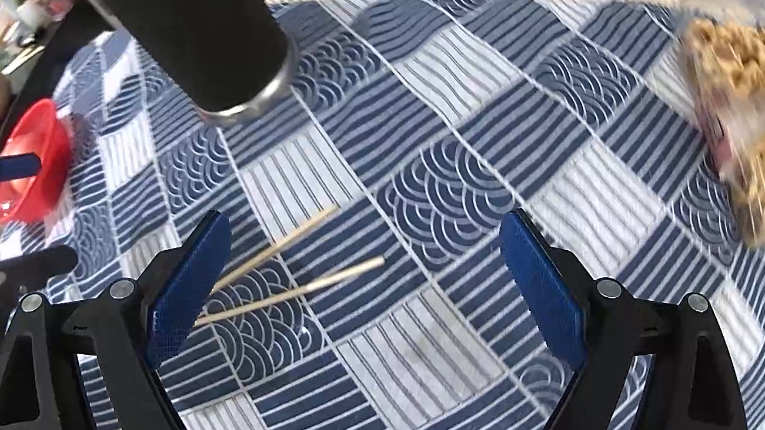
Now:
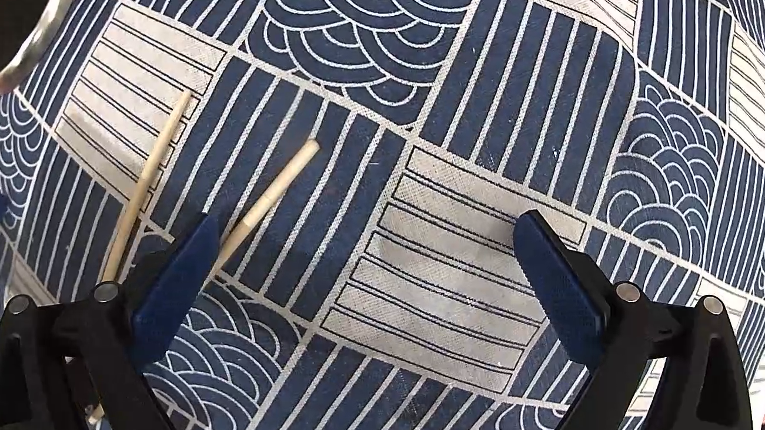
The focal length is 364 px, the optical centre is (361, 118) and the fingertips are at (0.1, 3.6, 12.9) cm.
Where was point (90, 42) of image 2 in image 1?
[285, 136]
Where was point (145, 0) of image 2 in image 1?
[329, 131]
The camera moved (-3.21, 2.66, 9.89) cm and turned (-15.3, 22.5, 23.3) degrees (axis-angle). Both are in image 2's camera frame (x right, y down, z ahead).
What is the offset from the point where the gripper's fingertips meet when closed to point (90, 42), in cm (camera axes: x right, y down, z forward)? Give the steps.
In image 1: (285, 136)
Lens distortion: too large to triangulate
Depth: about 13.7 cm
Right of the camera: about -13.1 cm
Down from the camera: about -3.7 cm
From the fingertips = (right, down, depth) - fingertips = (-13.1, -3.7, 13.7) - (0.1, 3.6, 12.9) = (-13.2, -7.3, 0.8) cm
Between the fingers? no
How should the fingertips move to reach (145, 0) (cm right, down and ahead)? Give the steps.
In image 1: (329, 131)
Lens distortion: too large to triangulate
Depth: about 13.9 cm
Right of the camera: about -9.9 cm
Down from the camera: about -5.4 cm
From the fingertips = (right, down, depth) - fingertips = (-9.9, -5.4, 13.9) - (0.1, 3.6, 12.9) = (-10.0, -9.0, 1.0) cm
Between the fingers? no
